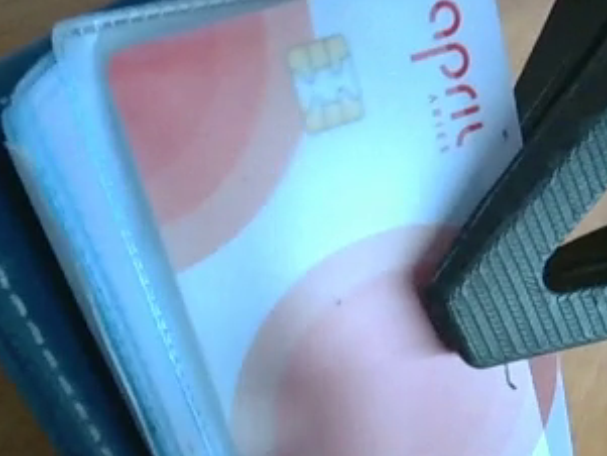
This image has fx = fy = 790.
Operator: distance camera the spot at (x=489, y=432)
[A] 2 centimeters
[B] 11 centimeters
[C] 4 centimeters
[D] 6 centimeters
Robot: [B] 11 centimeters
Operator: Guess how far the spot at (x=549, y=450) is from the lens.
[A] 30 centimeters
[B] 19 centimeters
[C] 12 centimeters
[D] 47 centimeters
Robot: [C] 12 centimeters
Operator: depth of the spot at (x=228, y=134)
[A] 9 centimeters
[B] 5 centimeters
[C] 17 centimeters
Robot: [A] 9 centimeters
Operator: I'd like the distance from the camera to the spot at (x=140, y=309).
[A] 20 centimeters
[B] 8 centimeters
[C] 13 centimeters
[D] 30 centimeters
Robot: [B] 8 centimeters
